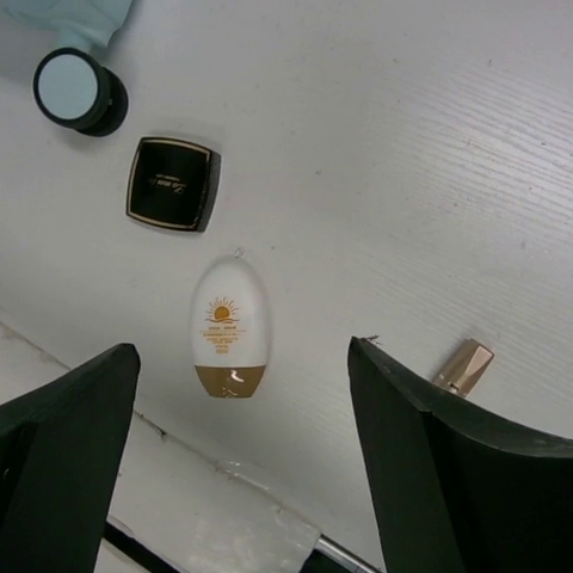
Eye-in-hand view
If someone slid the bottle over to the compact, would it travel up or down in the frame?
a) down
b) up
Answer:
b
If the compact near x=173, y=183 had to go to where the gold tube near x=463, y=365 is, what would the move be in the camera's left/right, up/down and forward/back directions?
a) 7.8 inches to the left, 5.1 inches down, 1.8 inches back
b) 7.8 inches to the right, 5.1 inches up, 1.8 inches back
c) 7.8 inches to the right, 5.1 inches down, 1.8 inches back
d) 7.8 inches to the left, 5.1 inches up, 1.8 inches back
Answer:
c
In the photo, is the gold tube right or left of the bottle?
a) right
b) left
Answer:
a
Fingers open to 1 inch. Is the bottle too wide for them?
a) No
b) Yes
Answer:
b
